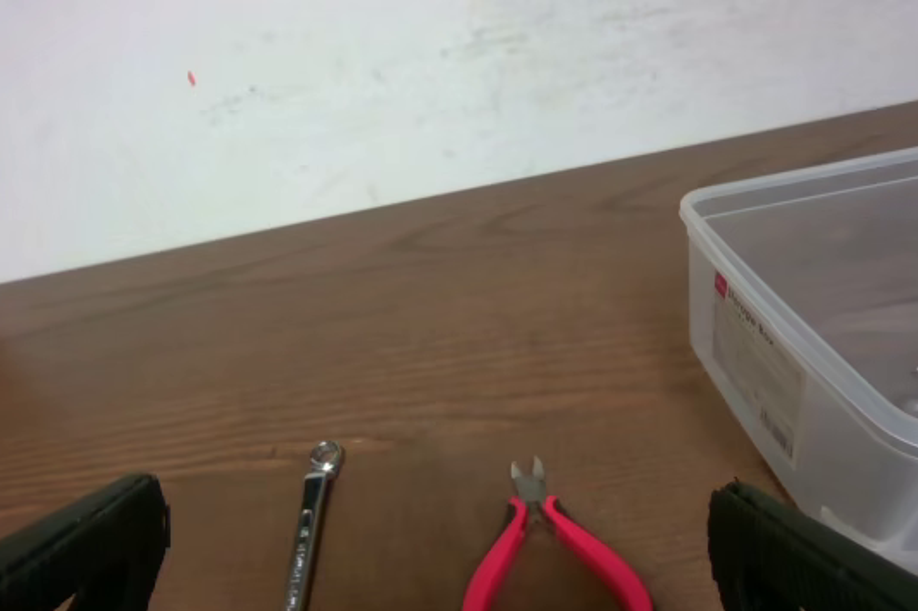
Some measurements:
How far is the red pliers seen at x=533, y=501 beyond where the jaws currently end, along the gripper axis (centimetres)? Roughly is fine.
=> Ignoring sideways offset, the red pliers seen at x=533, y=501 are ahead of the fingertips along the tool axis by 14cm.
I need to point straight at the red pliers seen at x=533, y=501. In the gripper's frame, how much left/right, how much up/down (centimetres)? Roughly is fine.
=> The alignment correction needed for the red pliers seen at x=533, y=501 in the end effector's frame is 5cm right and 14cm down.
